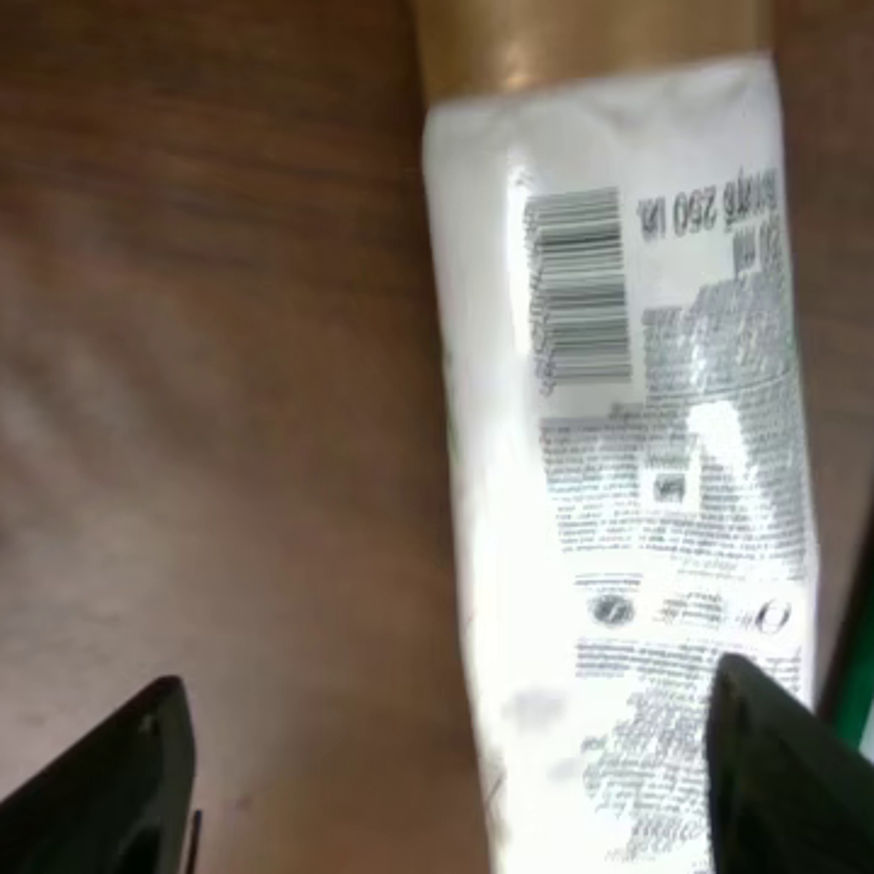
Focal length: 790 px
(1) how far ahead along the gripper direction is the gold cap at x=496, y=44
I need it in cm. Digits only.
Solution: 4.5
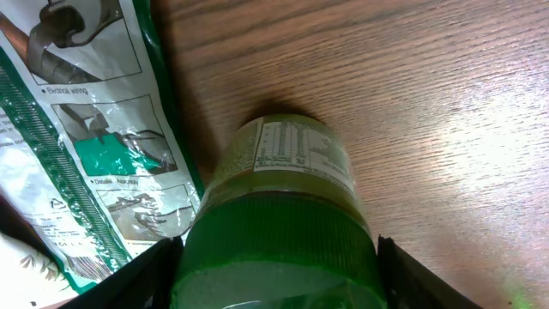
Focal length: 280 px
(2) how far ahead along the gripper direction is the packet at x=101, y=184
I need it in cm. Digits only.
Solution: 5.2
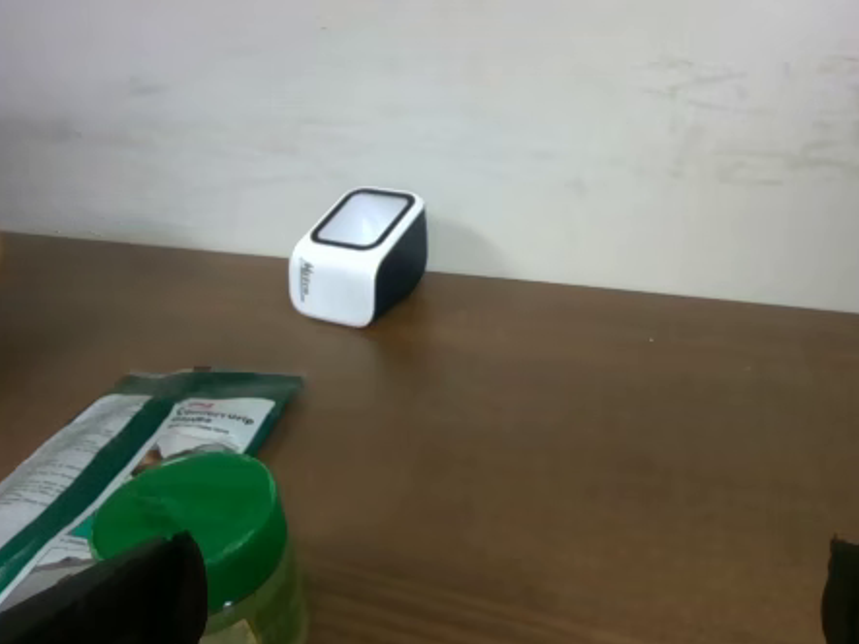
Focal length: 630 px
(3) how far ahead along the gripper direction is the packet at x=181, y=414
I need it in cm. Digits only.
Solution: 27.4
